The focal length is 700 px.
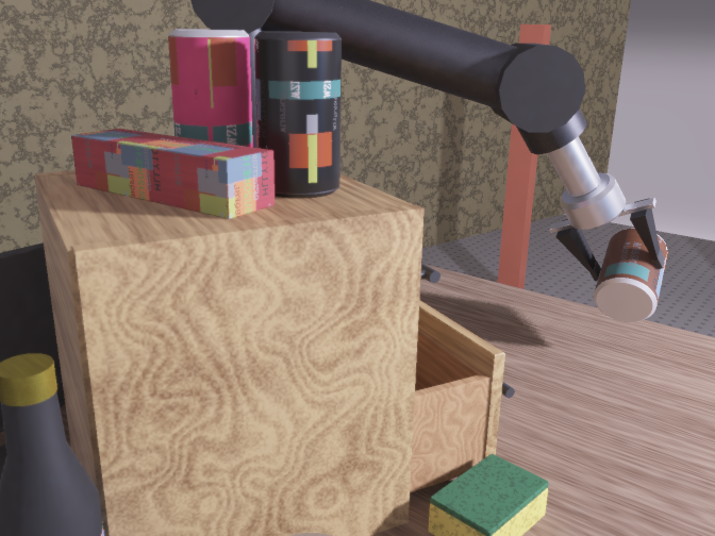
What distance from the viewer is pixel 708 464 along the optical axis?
708mm

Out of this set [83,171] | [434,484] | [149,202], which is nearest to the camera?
[149,202]

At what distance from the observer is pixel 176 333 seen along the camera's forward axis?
0.458 metres

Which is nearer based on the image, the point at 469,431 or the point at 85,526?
the point at 85,526

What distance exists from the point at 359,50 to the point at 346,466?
45.2 cm

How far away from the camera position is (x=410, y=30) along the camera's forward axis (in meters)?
0.764

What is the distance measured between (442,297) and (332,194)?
23.18 inches

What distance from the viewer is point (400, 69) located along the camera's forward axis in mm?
783

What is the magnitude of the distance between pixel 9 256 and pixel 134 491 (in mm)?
272

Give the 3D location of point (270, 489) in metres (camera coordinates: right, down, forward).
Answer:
(-0.066, 0.169, 0.533)

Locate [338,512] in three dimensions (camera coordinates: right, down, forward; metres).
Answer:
(-0.015, 0.199, 0.573)

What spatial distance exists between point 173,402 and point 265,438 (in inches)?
3.13

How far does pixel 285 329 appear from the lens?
496mm

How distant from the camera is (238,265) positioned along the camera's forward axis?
0.464 m

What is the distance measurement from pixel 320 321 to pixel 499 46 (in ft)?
1.404

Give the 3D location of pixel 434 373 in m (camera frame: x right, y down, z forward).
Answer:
(0.078, 0.107, 0.709)

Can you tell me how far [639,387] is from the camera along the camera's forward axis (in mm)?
853

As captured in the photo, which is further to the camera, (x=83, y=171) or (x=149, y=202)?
(x=83, y=171)

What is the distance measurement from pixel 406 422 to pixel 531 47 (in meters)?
0.423

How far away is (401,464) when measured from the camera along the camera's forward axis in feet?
1.936

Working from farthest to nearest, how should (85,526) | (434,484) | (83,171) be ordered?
(434,484)
(83,171)
(85,526)

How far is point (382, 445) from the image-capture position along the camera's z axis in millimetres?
573
